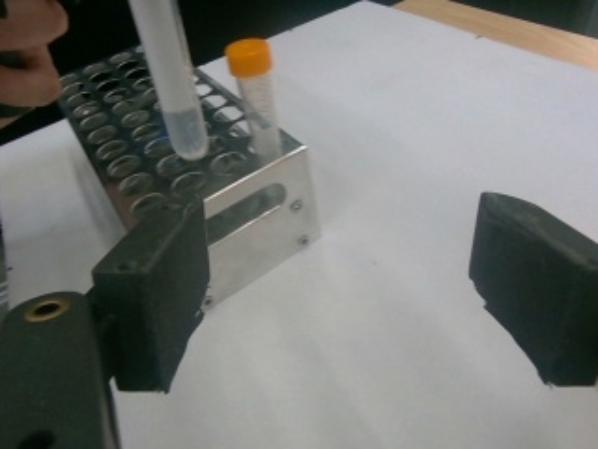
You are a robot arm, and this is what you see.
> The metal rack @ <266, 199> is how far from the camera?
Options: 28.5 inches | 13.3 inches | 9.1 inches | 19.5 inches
9.1 inches
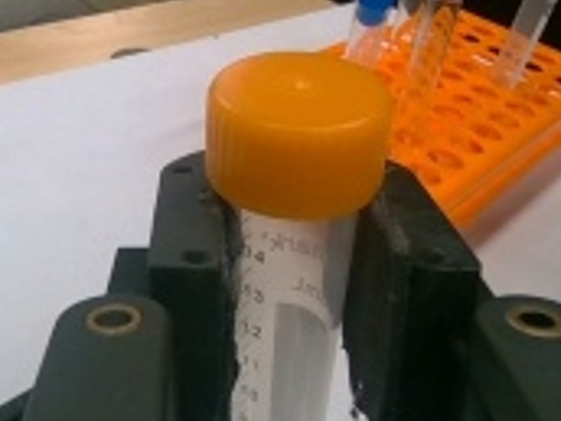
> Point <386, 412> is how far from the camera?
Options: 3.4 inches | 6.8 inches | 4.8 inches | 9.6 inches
3.4 inches
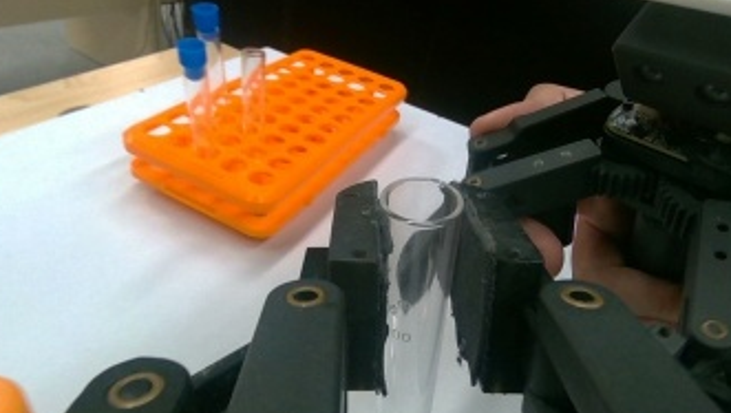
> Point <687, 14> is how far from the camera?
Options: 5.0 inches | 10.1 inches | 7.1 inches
5.0 inches
